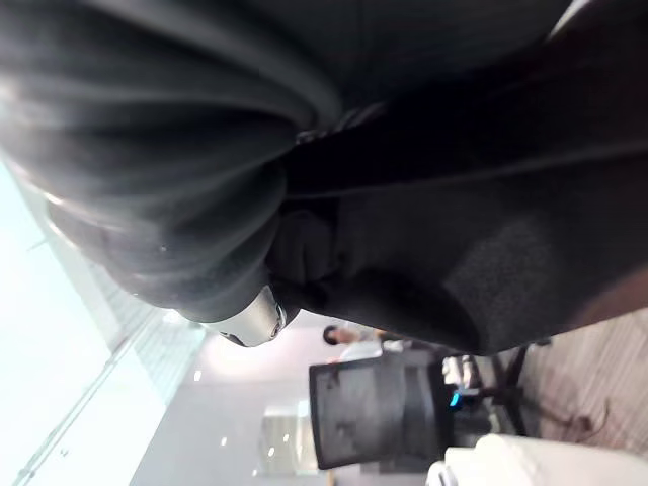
the spot at (x=581, y=418) camera depth	35.5 inches.
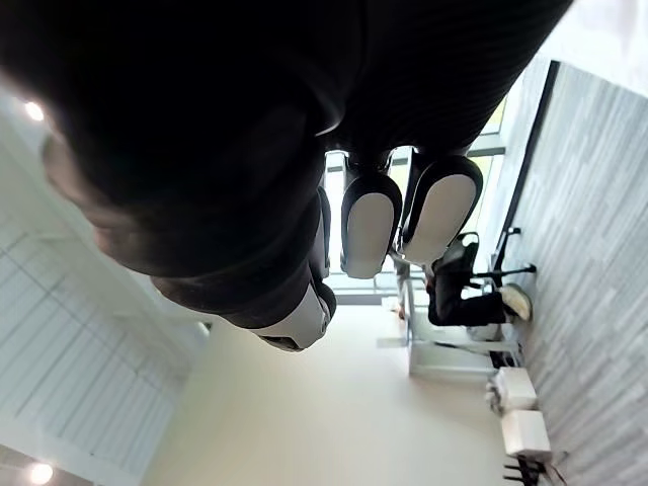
the spot at (x=22, y=250) camera depth	87.0 inches.
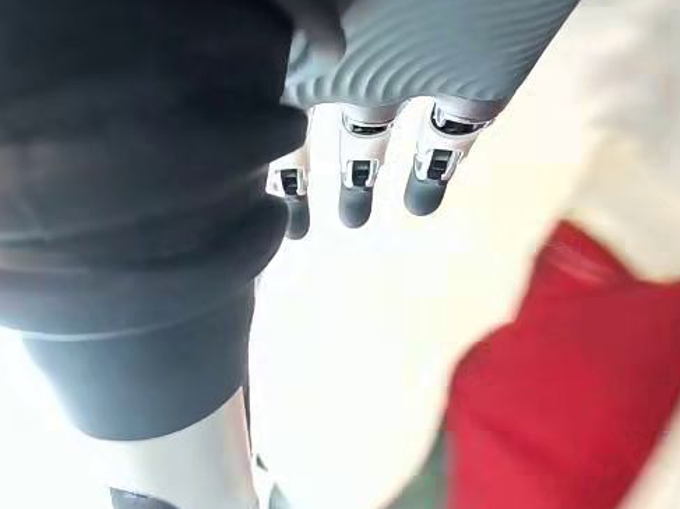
the spot at (x=390, y=38) camera depth	2.9 inches.
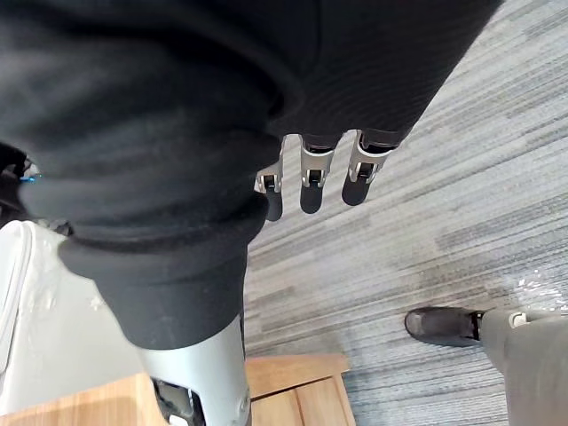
the spot at (x=542, y=228) camera depth	18.8 inches.
